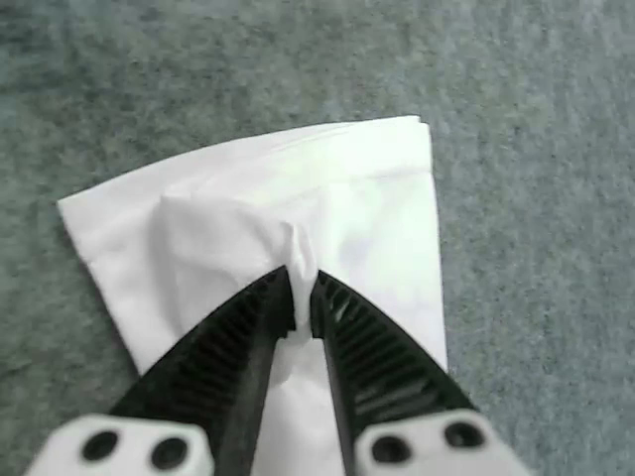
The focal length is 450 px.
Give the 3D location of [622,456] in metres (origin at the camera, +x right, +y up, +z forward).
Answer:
(0.149, -0.108, 0.214)

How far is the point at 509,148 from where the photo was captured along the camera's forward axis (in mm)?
203

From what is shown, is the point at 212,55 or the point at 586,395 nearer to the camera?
the point at 212,55

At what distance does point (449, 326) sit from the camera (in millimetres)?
185

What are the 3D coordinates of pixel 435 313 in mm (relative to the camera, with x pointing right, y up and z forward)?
(50, -33, 182)

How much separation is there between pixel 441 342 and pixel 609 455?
11.1cm

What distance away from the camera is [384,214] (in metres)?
0.175

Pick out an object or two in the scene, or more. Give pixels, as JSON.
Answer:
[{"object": "white cotton shirt", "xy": [346, 198]}]

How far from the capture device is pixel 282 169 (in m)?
0.160

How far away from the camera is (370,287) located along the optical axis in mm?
171

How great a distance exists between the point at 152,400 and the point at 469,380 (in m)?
0.143

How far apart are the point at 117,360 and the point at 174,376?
62 millimetres

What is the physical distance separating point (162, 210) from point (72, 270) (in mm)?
32

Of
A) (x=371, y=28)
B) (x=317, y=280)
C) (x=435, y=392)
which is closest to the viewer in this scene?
(x=435, y=392)

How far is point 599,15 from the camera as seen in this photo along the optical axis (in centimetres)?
23.3

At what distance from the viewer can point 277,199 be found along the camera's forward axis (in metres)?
0.157

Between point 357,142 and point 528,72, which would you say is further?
point 528,72

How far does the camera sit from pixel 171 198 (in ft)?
0.481
